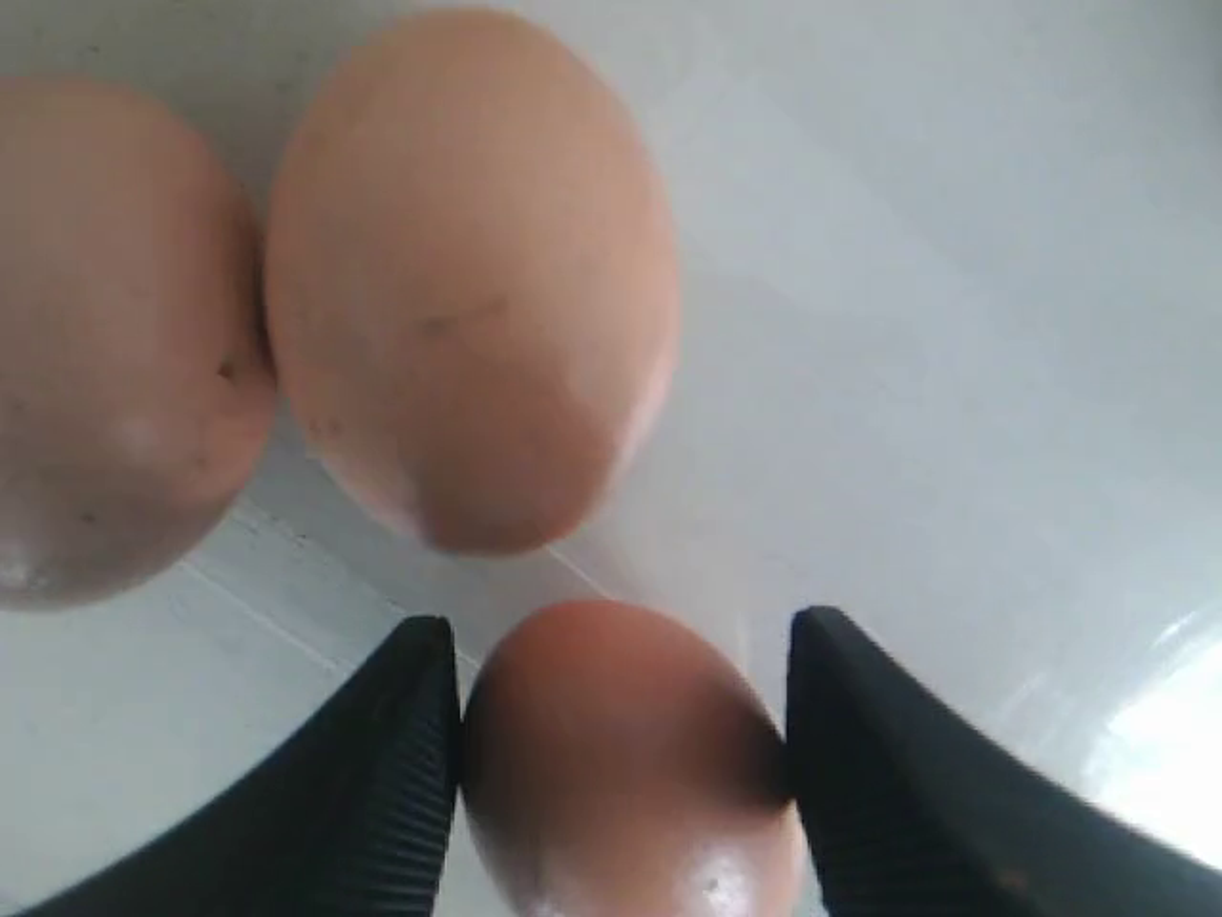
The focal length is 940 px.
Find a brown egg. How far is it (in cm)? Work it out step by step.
Position in the image: (472, 276)
Edges: (268, 281), (676, 281)
Apparent size = 676 - 268 = 408 px
Actual size ~ 4.0 cm
Distance from the camera = focal length * actual size / apparent size = 940 * 4.0 / 408 = 9.2 cm
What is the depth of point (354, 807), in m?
0.078
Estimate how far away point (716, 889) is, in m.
0.104
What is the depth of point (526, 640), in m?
0.120
